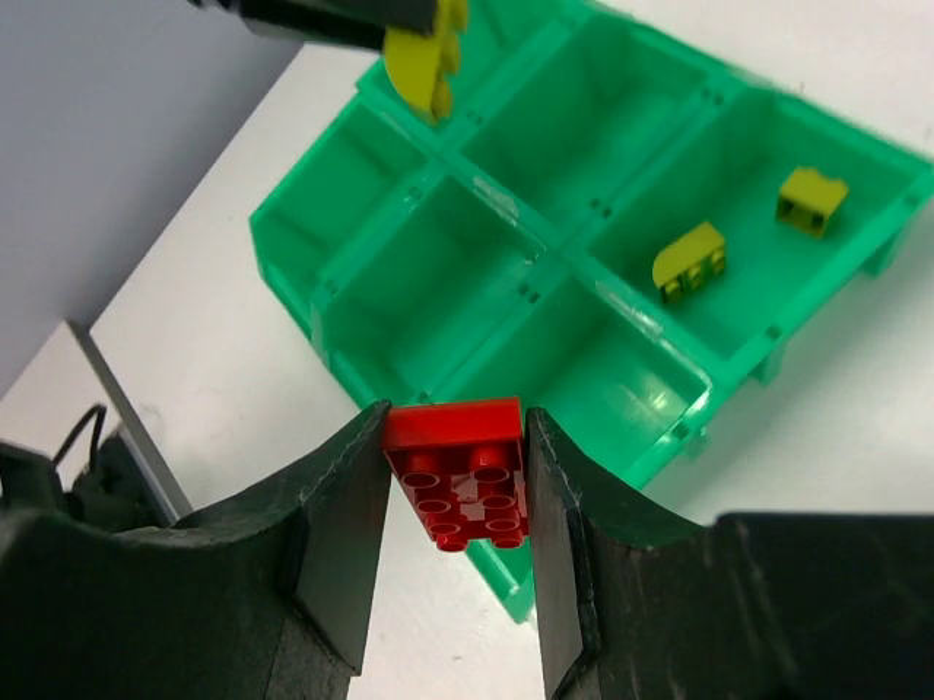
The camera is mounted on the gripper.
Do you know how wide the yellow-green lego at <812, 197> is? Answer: The yellow-green lego at <812, 197>: about 3.3 cm.
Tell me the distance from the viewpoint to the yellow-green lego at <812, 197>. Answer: Looks like 32.7 cm.
